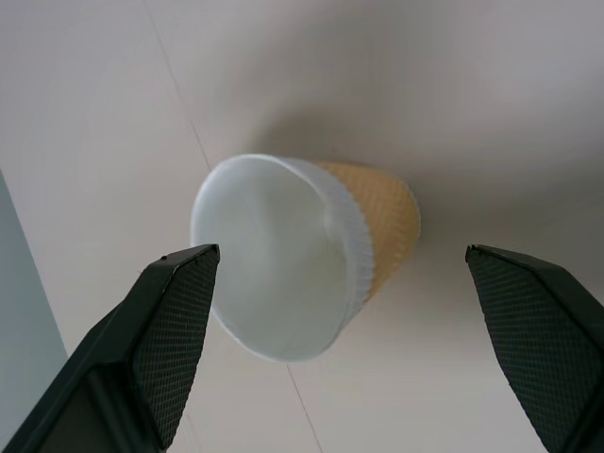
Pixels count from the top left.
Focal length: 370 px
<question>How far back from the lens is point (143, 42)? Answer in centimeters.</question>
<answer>Around 29.1 centimeters.</answer>
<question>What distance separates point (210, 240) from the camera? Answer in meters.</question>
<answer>0.152 meters, roughly.</answer>
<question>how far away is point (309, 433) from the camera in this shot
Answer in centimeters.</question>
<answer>Estimated at 27.1 centimeters.</answer>
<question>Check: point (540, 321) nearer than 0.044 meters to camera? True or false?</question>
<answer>false</answer>
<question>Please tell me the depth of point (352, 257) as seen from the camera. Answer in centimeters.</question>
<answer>Depth: 12.5 centimeters.</answer>
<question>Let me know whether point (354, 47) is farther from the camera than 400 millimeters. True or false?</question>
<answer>false</answer>
